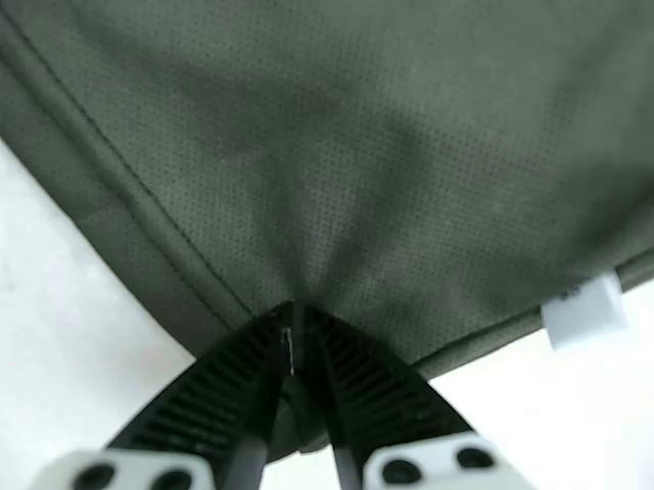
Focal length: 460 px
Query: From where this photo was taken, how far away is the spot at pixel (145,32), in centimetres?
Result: 10.2cm
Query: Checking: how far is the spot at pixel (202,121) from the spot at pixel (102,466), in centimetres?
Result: 7.5cm
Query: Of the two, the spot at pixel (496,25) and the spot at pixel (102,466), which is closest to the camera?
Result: the spot at pixel (102,466)
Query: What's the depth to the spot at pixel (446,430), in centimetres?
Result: 8.1cm
